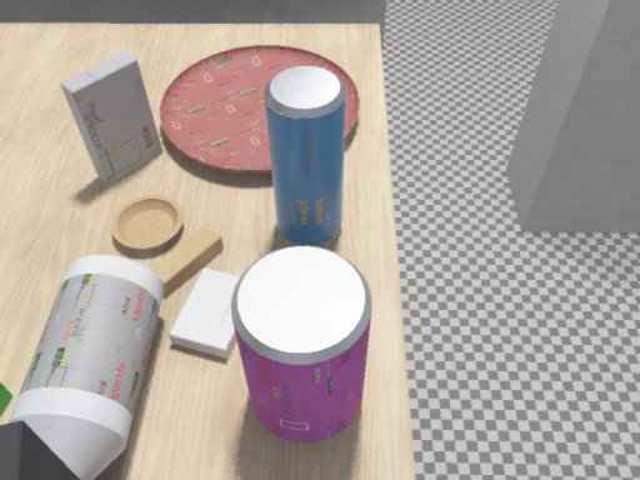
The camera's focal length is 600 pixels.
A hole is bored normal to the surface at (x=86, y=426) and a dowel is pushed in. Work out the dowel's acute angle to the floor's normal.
Around 49°
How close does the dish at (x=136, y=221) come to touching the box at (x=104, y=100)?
Around 3.8 cm
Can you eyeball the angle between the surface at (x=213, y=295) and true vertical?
Around 90°
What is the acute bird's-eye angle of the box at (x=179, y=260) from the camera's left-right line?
Around 50°
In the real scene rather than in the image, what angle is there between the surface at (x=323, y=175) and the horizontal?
Around 90°
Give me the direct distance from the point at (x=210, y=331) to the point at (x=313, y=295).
Around 12.7 cm
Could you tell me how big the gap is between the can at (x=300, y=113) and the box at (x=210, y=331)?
Around 4.9 cm
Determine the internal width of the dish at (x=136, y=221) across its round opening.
Around 4.8 cm
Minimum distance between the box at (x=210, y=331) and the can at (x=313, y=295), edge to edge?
Around 2.2 cm
